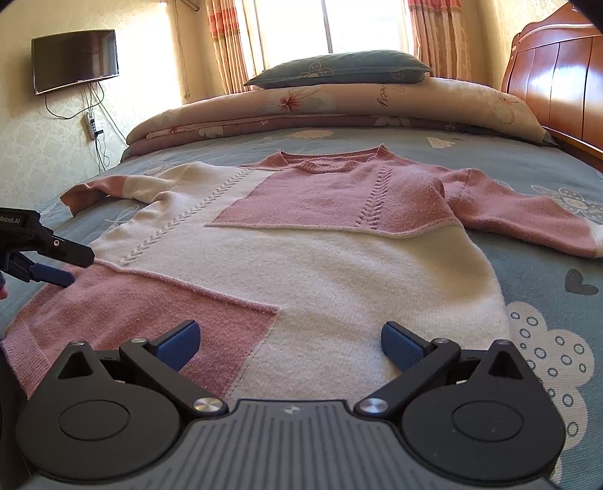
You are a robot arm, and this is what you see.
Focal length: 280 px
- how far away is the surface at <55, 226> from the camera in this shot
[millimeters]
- Somewhere near 480 mm.
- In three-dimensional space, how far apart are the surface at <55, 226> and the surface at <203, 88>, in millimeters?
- Roughly 2674 mm in a straight line.
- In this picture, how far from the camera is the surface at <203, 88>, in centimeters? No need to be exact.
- Roughly 248 cm.
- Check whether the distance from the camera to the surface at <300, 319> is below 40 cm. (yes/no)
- yes
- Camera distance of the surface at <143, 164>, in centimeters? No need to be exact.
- That's 84 cm.
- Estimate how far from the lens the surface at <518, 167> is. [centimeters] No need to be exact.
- Roughly 39 cm from the viewpoint.
